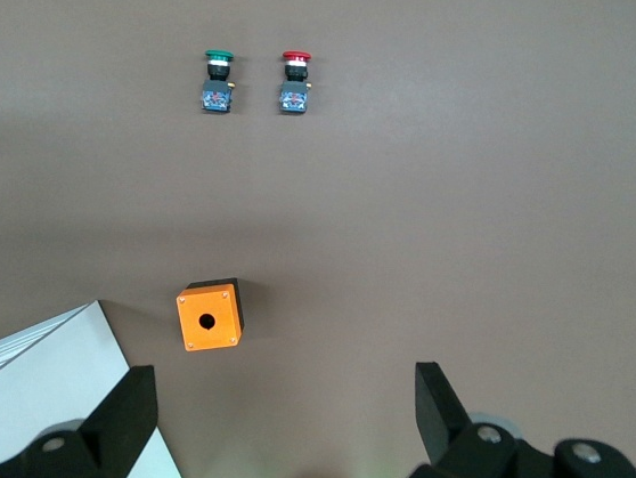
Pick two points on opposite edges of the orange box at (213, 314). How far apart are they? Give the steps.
Real size ≈ 8.2 cm
Edge pixels: (180, 319), (241, 311)
Size in pixels = sqrt((241 - 180)^2 + (319 - 311)^2) = 62 px
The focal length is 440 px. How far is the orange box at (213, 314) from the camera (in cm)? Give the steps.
Distance = focal length * real size / size in pixels = 440 * 8.2 / 62 = 58.2 cm
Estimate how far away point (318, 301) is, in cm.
65.4
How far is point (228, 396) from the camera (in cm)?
67.5
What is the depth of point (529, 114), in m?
0.616
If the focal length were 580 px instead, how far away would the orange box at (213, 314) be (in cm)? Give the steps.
Distance = focal length * real size / size in pixels = 580 * 8.2 / 62 = 76.7 cm
